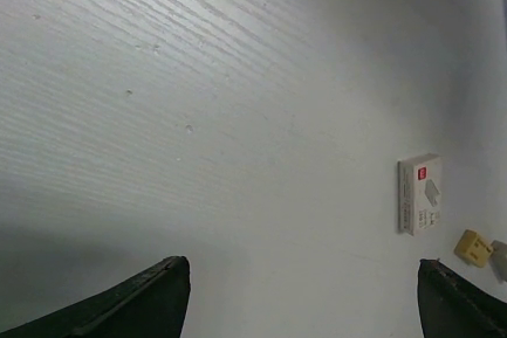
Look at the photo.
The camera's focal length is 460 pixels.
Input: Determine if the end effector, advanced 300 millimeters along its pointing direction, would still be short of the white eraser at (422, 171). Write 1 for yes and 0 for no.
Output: 0
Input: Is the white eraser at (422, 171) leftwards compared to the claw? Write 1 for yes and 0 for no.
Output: 0
